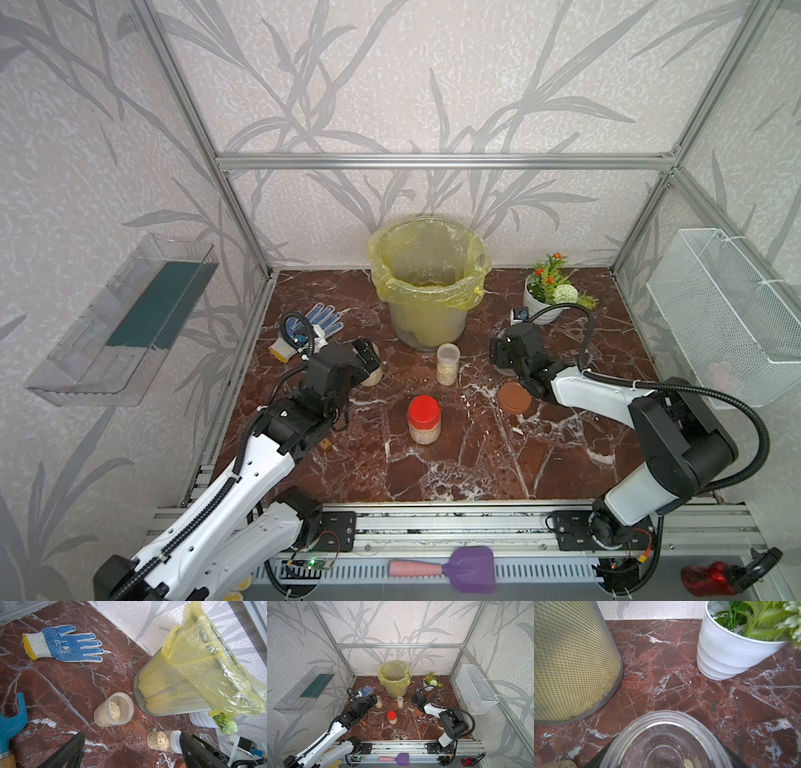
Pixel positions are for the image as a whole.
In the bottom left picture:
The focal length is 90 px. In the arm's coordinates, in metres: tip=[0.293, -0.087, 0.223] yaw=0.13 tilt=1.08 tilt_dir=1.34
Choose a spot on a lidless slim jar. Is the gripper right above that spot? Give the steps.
Lidless slim jar: at (114, 709)
Going straight down, the gripper lands at: (89, 738)
Error right in the picture ~ 0.040 m
Error up in the picture ~ 0.064 m
Picture right, in the arm's axes = (cos(yaw), sin(yaw)) = (cos(0.13), sin(0.13)) = (0.992, 0.130)
Picture up, in the arm's axes = (-sin(yaw), cos(yaw)) = (-0.130, 0.992)
Move = error right * picture right + error up * picture up = 0.040 * (0.992, 0.130) + 0.064 * (-0.130, 0.992) = (0.031, 0.069) m
Goal = tip + move = (0.293, -0.087) + (0.031, 0.069) = (0.324, -0.018) m
Length of the move = sqrt(0.031**2 + 0.069**2) = 0.076 m
Lined up (within 0.02 m)? 0.076 >= 0.02, so no
